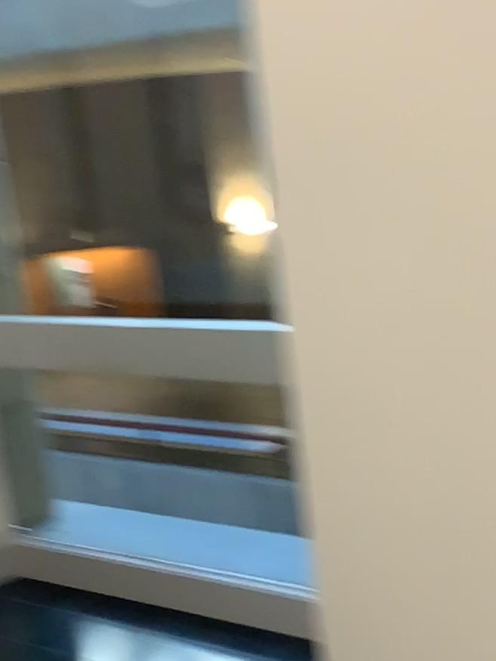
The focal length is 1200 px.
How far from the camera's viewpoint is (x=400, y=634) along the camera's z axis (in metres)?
2.26

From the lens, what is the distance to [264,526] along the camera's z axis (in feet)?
12.7

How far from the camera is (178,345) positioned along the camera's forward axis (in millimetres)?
2775

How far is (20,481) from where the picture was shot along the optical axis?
400 cm

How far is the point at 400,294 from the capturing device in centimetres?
211

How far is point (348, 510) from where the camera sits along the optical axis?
89.6 inches

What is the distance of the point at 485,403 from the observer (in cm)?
204

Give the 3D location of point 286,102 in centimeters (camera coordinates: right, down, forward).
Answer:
(7, -40, 216)

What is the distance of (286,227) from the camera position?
7.37 feet

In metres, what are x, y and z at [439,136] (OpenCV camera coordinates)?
(0.32, -0.32, 2.00)

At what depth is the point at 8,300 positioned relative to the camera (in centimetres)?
409

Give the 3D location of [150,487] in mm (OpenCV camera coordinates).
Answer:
(-335, 542, 4145)
